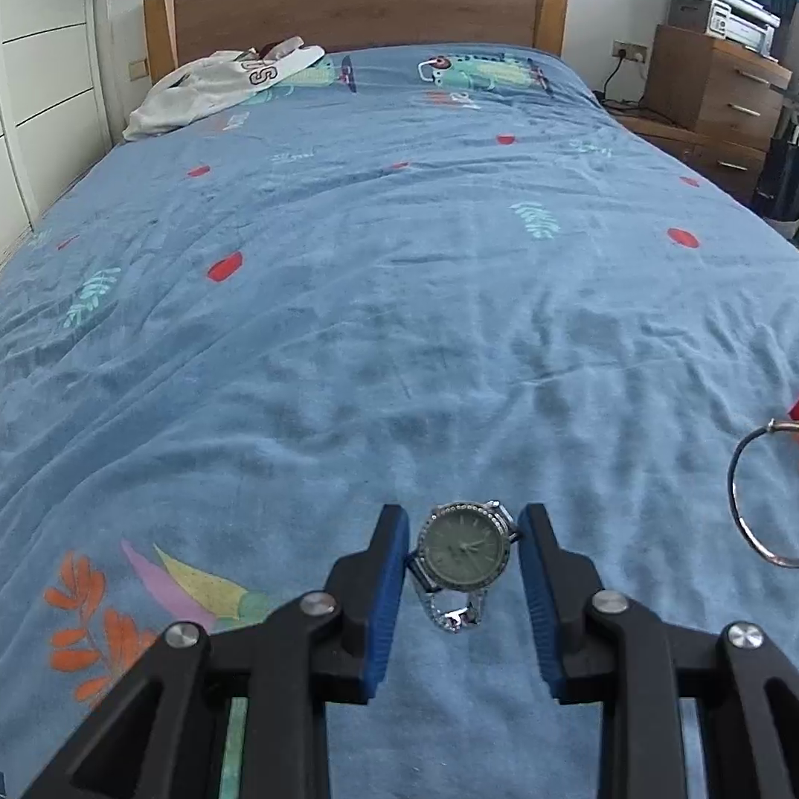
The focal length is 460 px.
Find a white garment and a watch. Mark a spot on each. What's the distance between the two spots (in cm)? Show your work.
White garment: at (216, 82), depth ≈ 91.1 cm
Watch: at (464, 542), depth ≈ 11.0 cm
Difference across the image ≈ 115.0 cm
Depth difference = 91.1 − 11.0 = 80.1 cm
Straight-line distance = √(difference across the image² + depth difference²) = √(115.0² + 80.1²) = 140.1 cm
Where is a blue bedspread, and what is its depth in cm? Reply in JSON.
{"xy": [415, 277], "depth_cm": 39.9}
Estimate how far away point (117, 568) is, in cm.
20.9
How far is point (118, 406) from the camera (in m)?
0.281
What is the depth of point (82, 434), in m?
0.263
